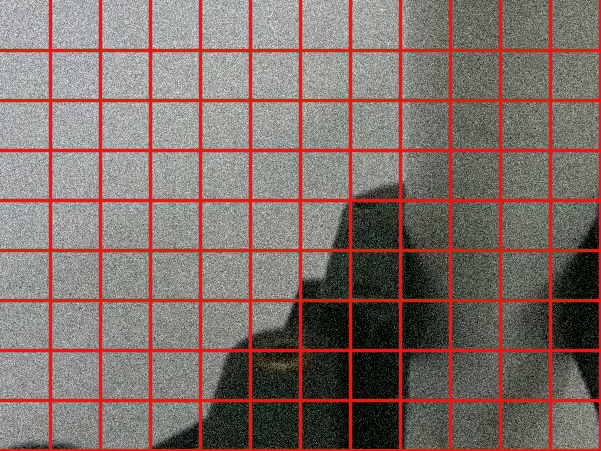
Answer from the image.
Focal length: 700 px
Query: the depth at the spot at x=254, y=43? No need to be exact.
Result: Around 214 millimetres.
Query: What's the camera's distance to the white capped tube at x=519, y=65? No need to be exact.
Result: Around 63 millimetres.
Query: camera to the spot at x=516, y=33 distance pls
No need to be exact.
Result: Around 62 millimetres.
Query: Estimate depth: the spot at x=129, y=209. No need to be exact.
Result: Around 179 millimetres.
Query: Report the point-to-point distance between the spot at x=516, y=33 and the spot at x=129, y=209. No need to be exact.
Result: Around 132 millimetres.
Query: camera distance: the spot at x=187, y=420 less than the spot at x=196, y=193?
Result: Yes.
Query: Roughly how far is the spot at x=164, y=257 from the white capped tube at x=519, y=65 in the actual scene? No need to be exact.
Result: Around 121 millimetres.
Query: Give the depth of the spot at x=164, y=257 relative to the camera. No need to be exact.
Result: Around 170 millimetres.
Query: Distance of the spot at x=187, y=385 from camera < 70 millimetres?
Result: No.
